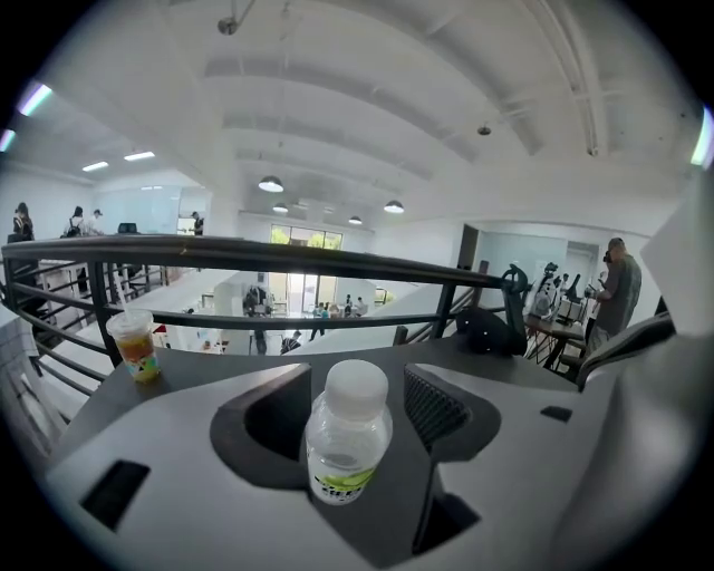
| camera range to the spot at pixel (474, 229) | 450.3 cm |
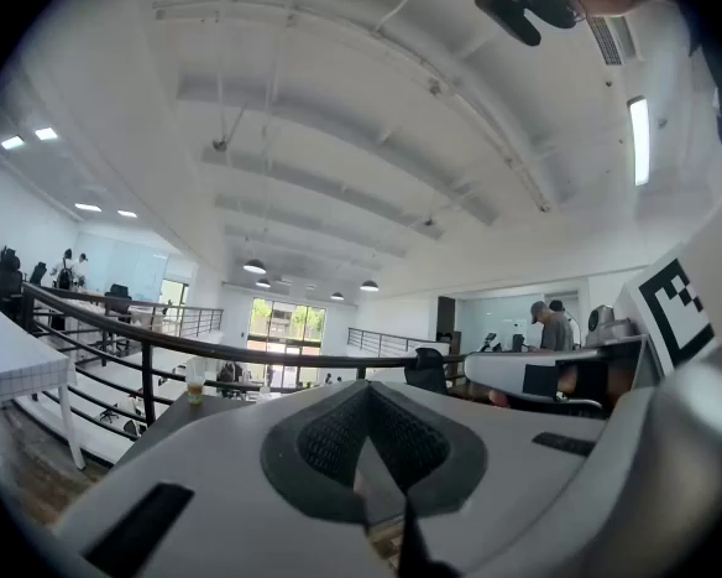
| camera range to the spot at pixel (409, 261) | 578.6 cm |
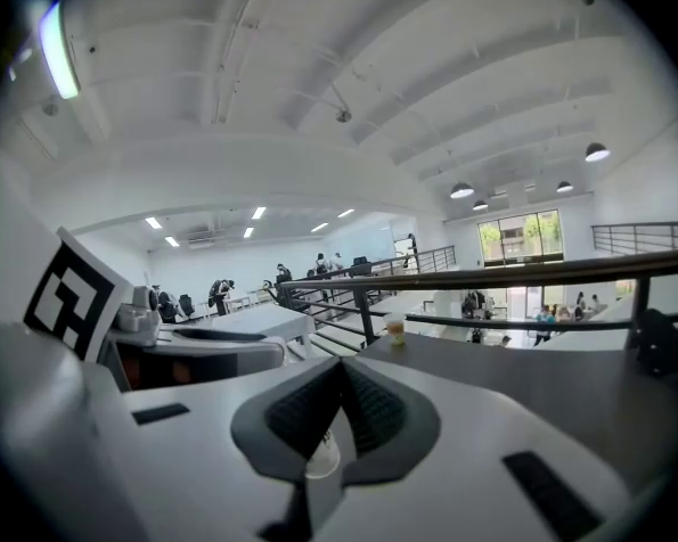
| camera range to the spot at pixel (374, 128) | 287.1 cm |
